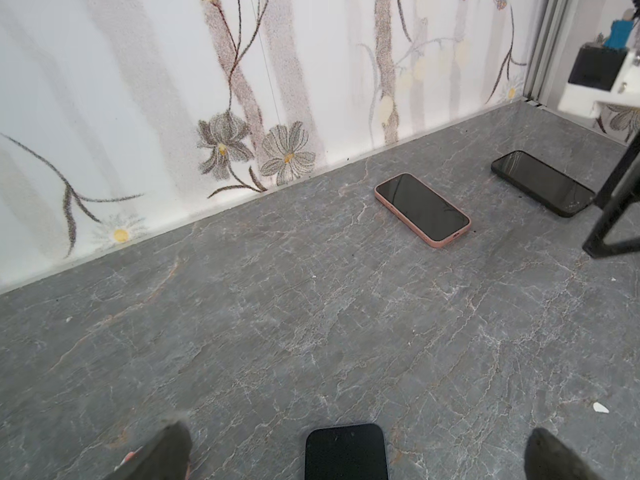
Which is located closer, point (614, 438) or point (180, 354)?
point (614, 438)

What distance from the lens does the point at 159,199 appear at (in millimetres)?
559

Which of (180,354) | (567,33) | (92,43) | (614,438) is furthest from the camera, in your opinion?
(567,33)

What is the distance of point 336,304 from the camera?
1.327 ft

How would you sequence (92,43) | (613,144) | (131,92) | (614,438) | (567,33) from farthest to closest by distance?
(567,33), (613,144), (131,92), (92,43), (614,438)

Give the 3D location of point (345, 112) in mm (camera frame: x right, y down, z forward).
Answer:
(51, -214, 611)

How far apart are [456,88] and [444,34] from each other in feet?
0.354

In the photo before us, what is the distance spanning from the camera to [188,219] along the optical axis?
57.8 centimetres

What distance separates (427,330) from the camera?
362mm

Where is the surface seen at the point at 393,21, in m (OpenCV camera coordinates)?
(0.125, -0.341, 0.561)

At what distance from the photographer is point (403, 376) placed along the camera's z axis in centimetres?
33.1

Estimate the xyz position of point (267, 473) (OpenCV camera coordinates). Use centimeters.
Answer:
(-4.3, 18.9, 29.4)

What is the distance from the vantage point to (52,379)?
0.393 metres

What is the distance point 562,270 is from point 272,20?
499mm

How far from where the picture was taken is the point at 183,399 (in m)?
0.352

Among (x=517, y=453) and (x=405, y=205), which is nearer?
(x=517, y=453)

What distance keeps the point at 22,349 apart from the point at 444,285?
50.0 centimetres

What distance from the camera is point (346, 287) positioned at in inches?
16.53

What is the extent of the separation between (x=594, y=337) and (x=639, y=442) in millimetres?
96

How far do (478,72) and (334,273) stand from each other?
54.6 centimetres

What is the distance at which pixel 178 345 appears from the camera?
0.398 m

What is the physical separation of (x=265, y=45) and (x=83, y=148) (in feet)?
0.913
